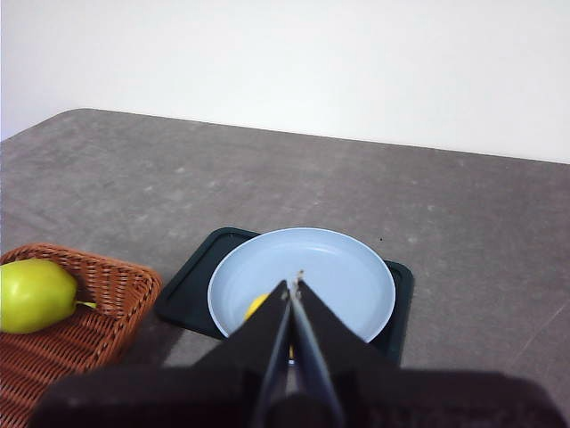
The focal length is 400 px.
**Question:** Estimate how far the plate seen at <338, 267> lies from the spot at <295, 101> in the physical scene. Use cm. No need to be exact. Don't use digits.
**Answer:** forty-two centimetres

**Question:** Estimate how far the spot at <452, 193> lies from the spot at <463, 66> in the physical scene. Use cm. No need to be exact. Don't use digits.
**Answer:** twenty-one centimetres

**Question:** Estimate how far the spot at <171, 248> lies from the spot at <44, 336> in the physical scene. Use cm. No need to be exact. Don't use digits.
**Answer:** seventeen centimetres

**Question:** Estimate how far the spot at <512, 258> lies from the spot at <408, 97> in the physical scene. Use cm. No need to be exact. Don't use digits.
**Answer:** thirty-four centimetres

